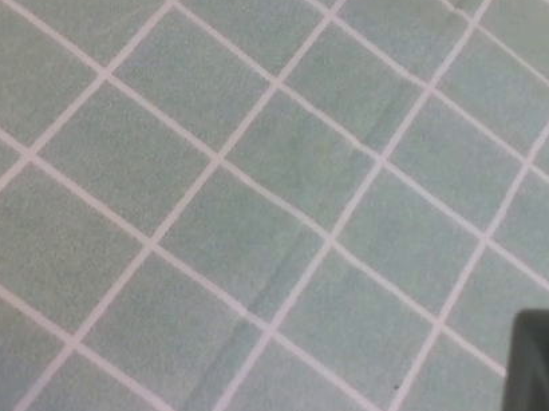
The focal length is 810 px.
From where the picture was taken, the surface at (x=280, y=64) is about 29.2 cm away.
The surface at (x=63, y=178) is at a depth of 25.2 cm.
Looking through the camera, the surface at (x=263, y=111) is about 28.3 cm away.
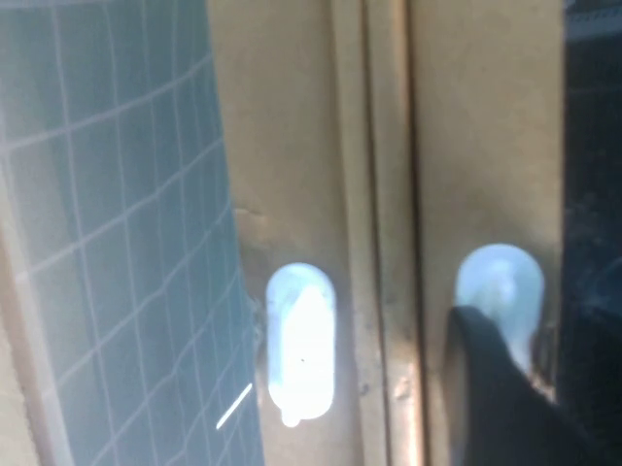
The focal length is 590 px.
From where the picture was taken, the surface at (x=556, y=63) is about 11.4 cm away.
The surface at (x=236, y=129) is at a depth of 13.6 cm.
Looking through the camera, the surface at (x=290, y=85) is about 13.0 cm away.
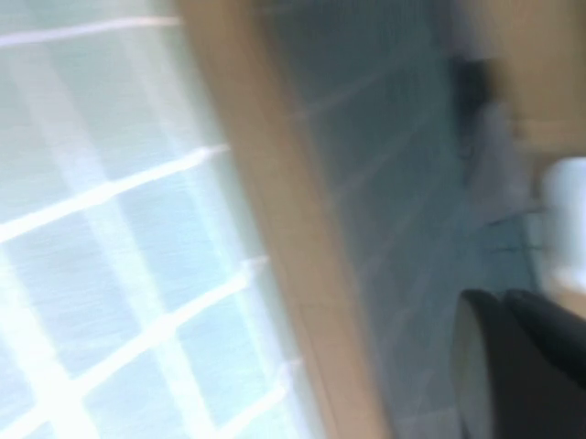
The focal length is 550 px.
From where the picture was taken, the surface at (x=568, y=137) is about 15.9 cm away.
The surface at (x=507, y=86) is at a depth of 16.2 cm.
Looking through the camera, the surface at (x=497, y=390) is about 7.7 cm away.
